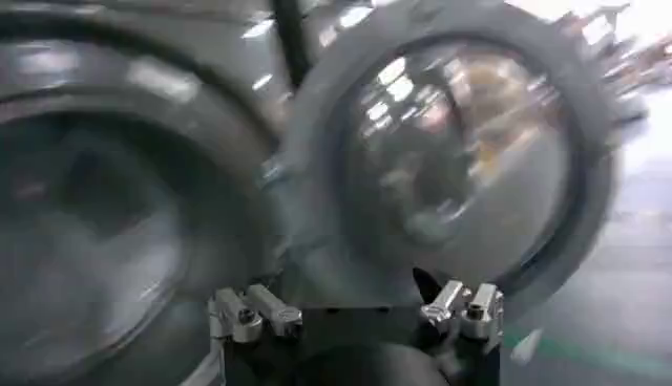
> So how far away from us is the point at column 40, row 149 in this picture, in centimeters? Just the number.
35.9
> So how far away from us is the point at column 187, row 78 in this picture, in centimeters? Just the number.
44.3
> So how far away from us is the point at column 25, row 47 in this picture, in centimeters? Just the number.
33.6
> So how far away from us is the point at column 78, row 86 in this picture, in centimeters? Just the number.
35.7
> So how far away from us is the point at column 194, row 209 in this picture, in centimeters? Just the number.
49.0
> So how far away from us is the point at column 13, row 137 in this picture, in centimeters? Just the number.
33.4
